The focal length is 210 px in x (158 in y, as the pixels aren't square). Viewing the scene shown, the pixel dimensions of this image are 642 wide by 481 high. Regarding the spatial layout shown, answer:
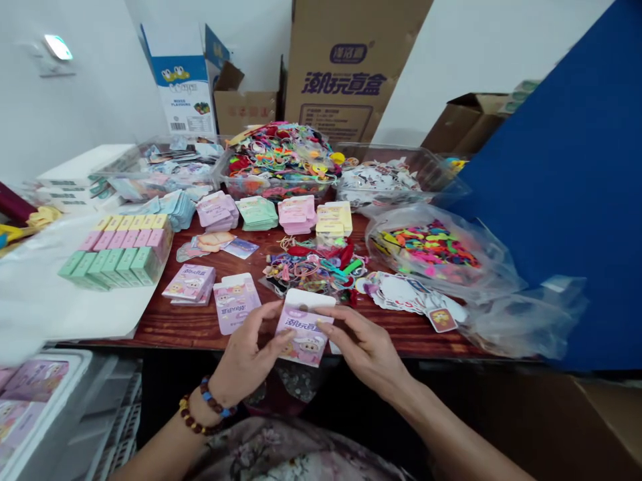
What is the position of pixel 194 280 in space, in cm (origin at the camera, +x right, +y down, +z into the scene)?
(-23.5, 10.2, 34.9)

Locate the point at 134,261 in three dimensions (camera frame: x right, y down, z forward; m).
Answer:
(-0.336, 0.049, 0.310)

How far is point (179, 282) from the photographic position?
34.0cm

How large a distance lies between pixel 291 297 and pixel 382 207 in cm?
48.3

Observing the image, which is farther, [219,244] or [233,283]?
[219,244]

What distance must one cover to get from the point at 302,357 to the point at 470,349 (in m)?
0.309

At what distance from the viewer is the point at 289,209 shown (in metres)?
0.537

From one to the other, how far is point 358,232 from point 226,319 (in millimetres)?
456

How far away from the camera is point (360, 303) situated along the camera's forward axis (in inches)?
17.00

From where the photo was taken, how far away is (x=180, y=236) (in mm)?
484

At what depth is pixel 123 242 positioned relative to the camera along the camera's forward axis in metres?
0.336

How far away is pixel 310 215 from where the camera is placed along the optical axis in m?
0.518

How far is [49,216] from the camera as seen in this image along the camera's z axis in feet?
1.320

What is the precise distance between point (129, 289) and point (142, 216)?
21.5cm

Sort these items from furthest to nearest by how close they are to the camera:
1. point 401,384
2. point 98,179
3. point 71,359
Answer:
point 98,179
point 71,359
point 401,384

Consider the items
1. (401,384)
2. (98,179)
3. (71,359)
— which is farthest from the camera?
(98,179)

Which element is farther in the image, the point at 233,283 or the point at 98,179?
the point at 98,179

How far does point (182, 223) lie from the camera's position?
490mm

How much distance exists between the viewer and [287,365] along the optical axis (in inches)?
31.74

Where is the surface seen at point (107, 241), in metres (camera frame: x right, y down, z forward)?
(-0.417, 0.001, 0.325)

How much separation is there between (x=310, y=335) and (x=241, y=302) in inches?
6.89

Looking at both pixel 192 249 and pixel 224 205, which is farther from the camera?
pixel 224 205

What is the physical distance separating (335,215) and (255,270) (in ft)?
0.911
